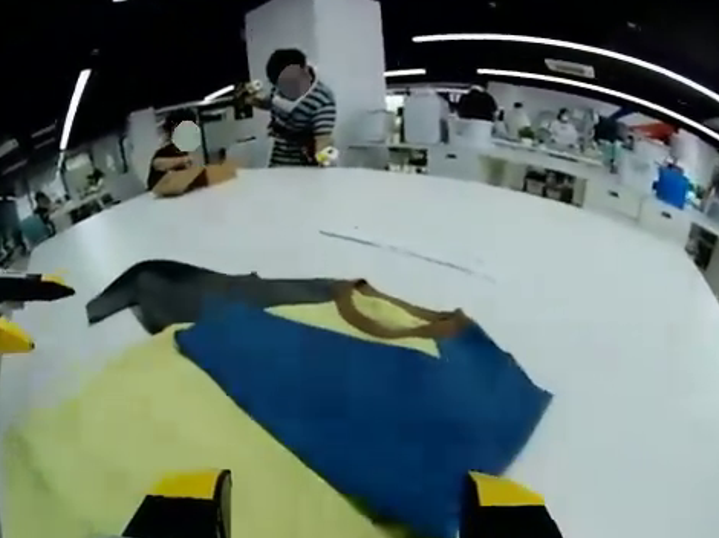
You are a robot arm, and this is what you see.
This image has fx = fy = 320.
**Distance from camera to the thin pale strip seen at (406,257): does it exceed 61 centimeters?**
no

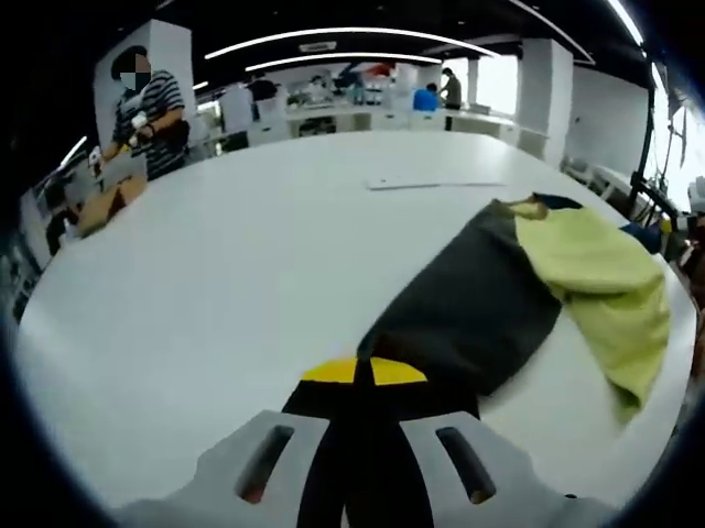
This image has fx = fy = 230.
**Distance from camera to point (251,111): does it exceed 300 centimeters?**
no

